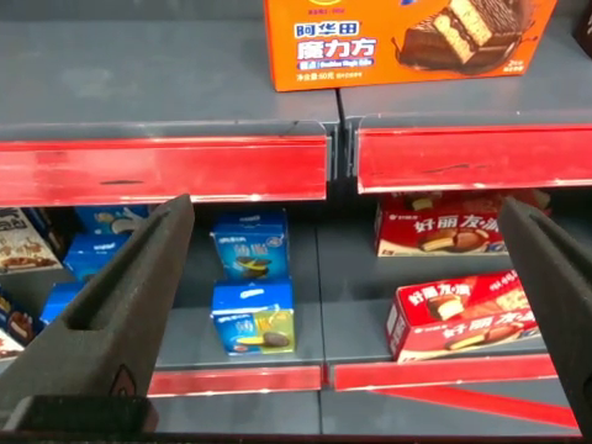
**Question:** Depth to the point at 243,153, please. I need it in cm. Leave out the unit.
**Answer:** 24.8

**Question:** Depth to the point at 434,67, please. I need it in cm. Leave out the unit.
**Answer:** 26.0

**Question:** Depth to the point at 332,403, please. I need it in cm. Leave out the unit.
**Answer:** 65.4

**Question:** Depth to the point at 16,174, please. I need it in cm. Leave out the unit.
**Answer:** 25.6

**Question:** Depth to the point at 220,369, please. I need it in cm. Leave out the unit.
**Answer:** 56.5

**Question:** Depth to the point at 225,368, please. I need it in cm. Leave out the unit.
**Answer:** 56.5

